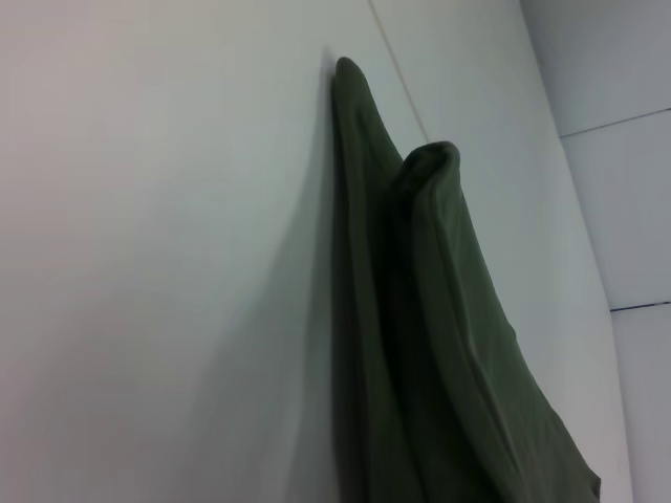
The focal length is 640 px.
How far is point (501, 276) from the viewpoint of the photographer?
0.456 metres

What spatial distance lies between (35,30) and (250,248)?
7.7cm

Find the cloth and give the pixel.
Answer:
[419, 335]

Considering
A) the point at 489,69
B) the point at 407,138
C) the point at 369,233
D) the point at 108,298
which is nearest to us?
the point at 108,298

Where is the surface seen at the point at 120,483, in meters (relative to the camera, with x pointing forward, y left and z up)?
(0.124, 0.040, -0.044)

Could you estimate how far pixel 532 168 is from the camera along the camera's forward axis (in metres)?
0.673

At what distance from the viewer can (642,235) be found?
106.6cm

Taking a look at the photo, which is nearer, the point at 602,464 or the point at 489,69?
the point at 489,69

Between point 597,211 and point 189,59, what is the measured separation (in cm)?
99.7

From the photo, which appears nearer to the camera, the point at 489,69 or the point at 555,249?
the point at 489,69

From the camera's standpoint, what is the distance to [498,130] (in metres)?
0.550

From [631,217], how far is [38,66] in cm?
107.1

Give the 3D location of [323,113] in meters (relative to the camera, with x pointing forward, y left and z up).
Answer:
(0.242, 0.002, 0.054)

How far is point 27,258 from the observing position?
11.6 centimetres

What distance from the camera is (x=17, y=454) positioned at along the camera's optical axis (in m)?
0.107

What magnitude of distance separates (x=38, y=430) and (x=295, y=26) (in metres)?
0.173

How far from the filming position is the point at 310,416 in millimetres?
191

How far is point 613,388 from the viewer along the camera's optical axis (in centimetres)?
98.7
